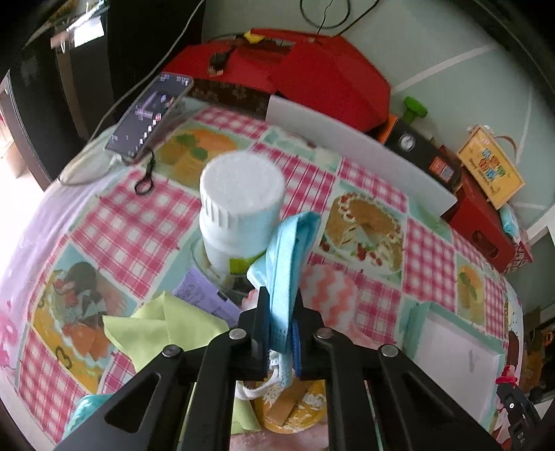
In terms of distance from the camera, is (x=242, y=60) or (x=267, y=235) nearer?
(x=267, y=235)

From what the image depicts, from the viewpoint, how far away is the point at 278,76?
0.961 feet

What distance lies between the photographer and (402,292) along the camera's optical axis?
0.706ft

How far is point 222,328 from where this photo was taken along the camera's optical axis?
0.135 metres

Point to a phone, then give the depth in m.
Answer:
[149,114], 0.227 m

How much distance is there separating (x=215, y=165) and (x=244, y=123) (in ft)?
0.733

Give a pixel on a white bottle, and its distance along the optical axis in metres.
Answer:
(239, 207), 0.107 metres

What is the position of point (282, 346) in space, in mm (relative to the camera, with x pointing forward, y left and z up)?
(88, -3, -49)

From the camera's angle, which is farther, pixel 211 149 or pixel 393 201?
pixel 393 201

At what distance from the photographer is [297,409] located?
10.0 cm

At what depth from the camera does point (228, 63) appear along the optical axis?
32.8cm

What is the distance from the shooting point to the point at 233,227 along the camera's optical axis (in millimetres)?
115

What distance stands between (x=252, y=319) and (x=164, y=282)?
0.416ft

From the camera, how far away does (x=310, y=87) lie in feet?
0.939

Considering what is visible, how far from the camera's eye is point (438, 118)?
40.7 centimetres

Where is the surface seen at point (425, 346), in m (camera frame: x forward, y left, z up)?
(0.181, -0.175, -0.126)

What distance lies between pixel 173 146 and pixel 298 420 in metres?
0.320

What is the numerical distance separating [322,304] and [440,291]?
0.214 m

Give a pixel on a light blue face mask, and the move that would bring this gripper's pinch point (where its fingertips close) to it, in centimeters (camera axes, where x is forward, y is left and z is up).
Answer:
(291, 256), offset (-3.4, -0.7, 2.7)

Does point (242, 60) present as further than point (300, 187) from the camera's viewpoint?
Yes

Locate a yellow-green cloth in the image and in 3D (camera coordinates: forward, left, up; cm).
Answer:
(149, 329), at (12.8, 9.5, -6.8)
